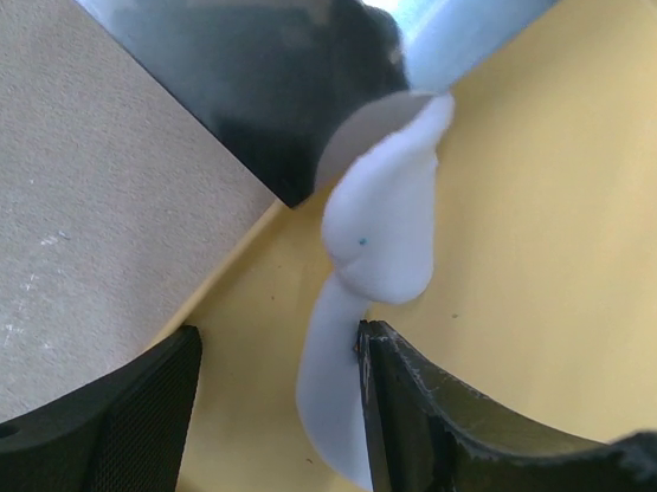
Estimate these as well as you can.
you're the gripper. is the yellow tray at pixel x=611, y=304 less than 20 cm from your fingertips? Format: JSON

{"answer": true}

